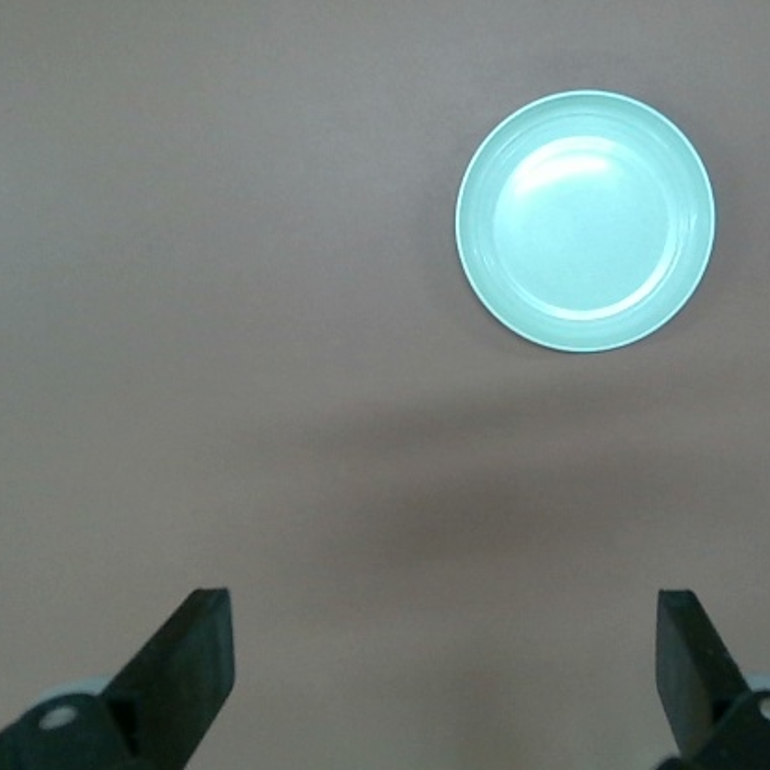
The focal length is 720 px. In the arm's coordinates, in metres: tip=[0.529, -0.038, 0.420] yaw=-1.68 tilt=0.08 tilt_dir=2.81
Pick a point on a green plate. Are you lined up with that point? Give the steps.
Green plate: pixel (583, 218)
Where the gripper would land: (487, 324)
Error right in the picture ~ 0.077 m
Error up in the picture ~ 0.083 m
Picture right, in the arm's axes = (cos(yaw), sin(yaw)) = (cos(-1.68), sin(-1.68)) = (-0.109, -0.994)
Picture up, in the arm's axes = (-sin(yaw), cos(yaw)) = (0.994, -0.109)
Move = error right * picture right + error up * picture up = 0.077 * (-0.109, -0.994) + 0.083 * (0.994, -0.109) = (0.074, -0.086) m
New position = tip + move = (0.529, -0.038) + (0.074, -0.086) = (0.603, -0.124) m
Distance to move = sqrt(0.074**2 + (-0.086)**2) = 0.113 m
Lined up (within 0.02 m)? 0.113 >= 0.02, so no
